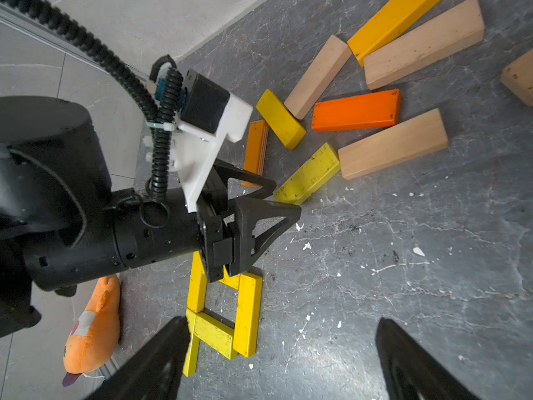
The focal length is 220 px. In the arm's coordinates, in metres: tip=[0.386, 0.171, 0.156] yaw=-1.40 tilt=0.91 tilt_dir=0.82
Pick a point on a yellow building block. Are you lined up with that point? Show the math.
Yellow building block: at (318, 170)
Going straight down, the gripper lands at: (381, 288)
Offset right in the image ≈ -0.053 m
Offset up in the image ≈ 0.112 m
Image right, in the arm's axes = (cos(yaw), sin(yaw)) = (cos(-1.40), sin(-1.40)) = (0.170, -0.985)
Image up, in the arm's axes = (-sin(yaw), cos(yaw)) = (0.985, 0.170)
Move = offset right × image right + offset up × image up = -0.053 × (0.170, -0.985) + 0.112 × (0.985, 0.170) = (0.101, 0.071) m
New position = tip + move = (0.386, 0.171) + (0.101, 0.071) = (0.487, 0.242) m
Length of the move = √(0.101² + 0.071²) = 0.123 m
Lined up (within 0.02 m)? 0.123 ≥ 0.02, so no
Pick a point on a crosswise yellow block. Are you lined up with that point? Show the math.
Crosswise yellow block: at (247, 320)
Going straight down, the gripper lands at: (381, 288)
Offset right in the image ≈ -0.163 m
Offset up in the image ≈ -0.050 m
Image right, in the arm's axes = (cos(yaw), sin(yaw)) = (cos(-1.40), sin(-1.40)) = (0.170, -0.985)
Image up, in the arm's axes = (-sin(yaw), cos(yaw)) = (0.985, 0.170)
Move = offset right × image right + offset up × image up = -0.163 × (0.170, -0.985) + (-0.050) × (0.985, 0.170) = (-0.077, 0.152) m
New position = tip + move = (0.386, 0.171) + (-0.077, 0.152) = (0.309, 0.323) m
Length of the move = √((-0.077)² + 0.152²) = 0.170 m
Lined up (within 0.02 m)? 0.170 ≥ 0.02, so no
